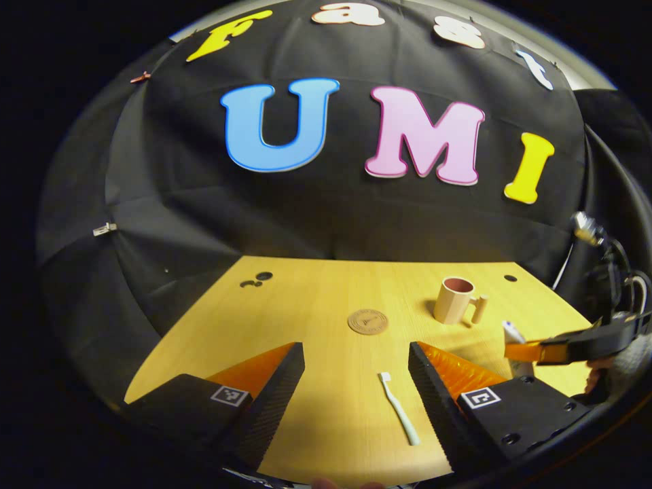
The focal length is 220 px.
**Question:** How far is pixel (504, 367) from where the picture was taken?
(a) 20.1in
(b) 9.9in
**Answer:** (b) 9.9in

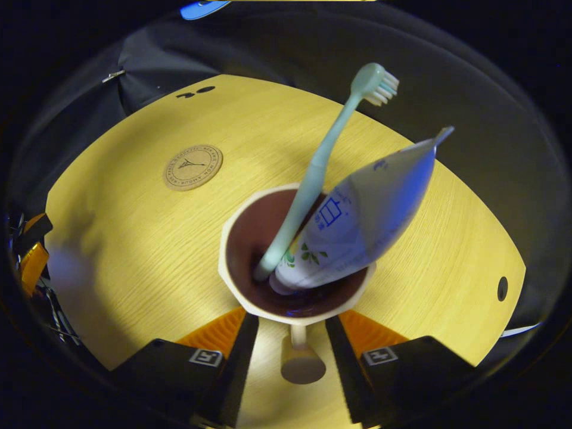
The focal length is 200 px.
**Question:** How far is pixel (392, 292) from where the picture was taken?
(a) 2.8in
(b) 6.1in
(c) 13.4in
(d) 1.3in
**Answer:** (b) 6.1in

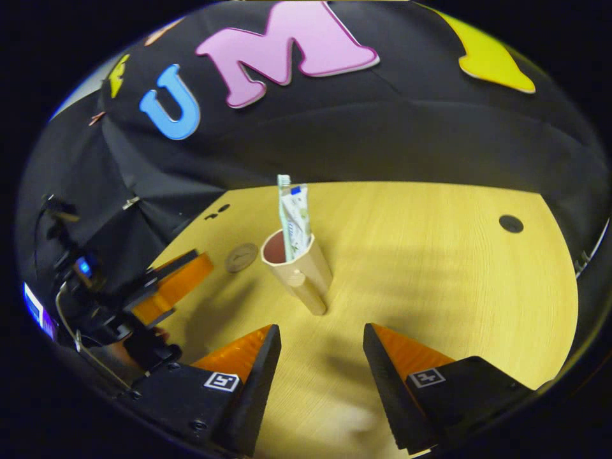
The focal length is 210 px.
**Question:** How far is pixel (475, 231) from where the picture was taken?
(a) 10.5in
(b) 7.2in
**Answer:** (a) 10.5in

